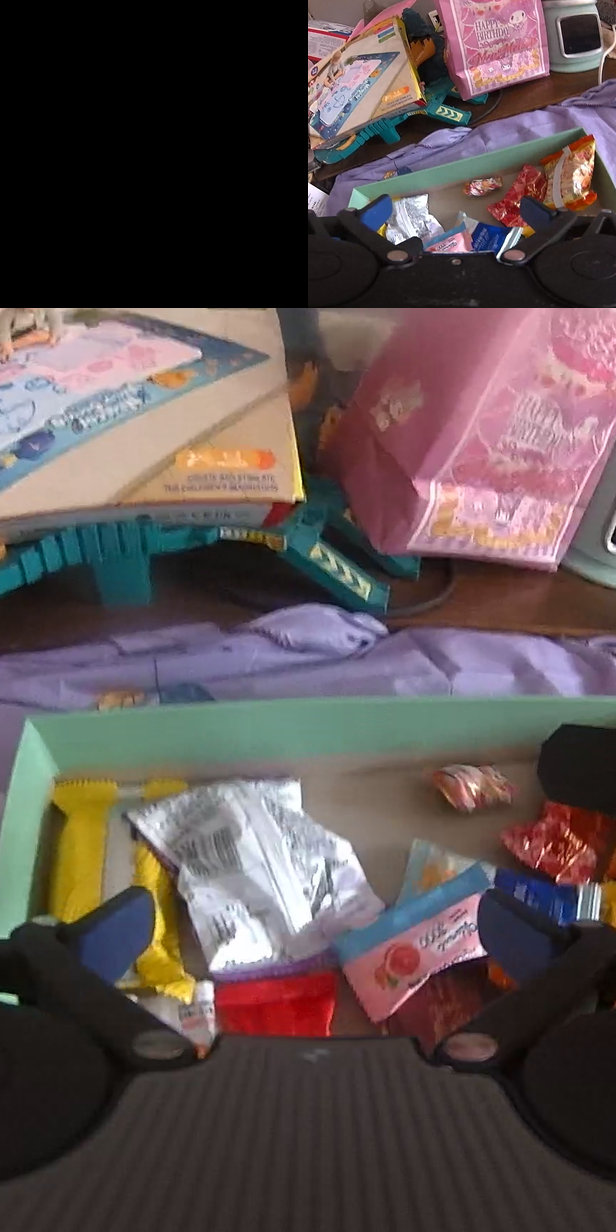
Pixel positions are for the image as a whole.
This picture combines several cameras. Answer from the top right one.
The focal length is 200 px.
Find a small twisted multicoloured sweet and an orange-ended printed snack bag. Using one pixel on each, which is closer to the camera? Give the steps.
Small twisted multicoloured sweet: pixel (482, 185), depth ≈ 28.8 cm
Orange-ended printed snack bag: pixel (568, 176), depth ≈ 18.9 cm
Compare the depths: 18.9 < 28.8
Closer: orange-ended printed snack bag
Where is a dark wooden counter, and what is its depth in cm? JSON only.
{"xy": [528, 92], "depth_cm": 39.4}
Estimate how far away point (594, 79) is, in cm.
34.2
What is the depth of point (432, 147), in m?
0.371
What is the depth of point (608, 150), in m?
0.238
